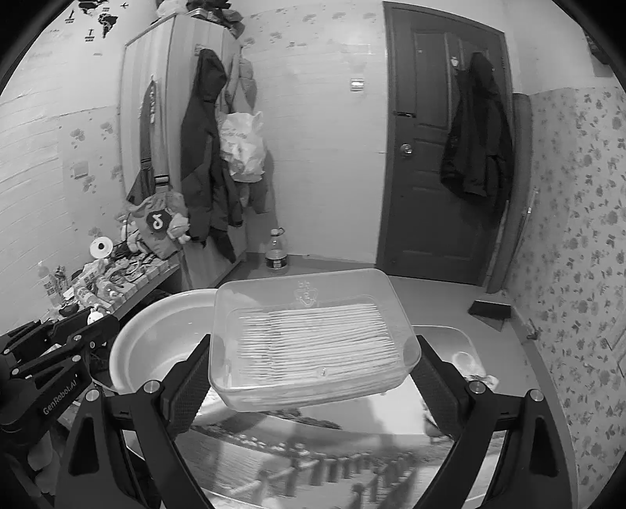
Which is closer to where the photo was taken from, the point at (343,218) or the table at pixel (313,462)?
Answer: The table at pixel (313,462).
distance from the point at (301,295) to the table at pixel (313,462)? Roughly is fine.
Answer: Around 0.25m.
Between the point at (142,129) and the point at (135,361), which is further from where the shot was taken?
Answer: The point at (142,129).
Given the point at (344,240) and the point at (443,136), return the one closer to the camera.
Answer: The point at (443,136).
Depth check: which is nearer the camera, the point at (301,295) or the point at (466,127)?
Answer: The point at (301,295).
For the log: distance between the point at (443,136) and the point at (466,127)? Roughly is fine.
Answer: Around 0.21m.
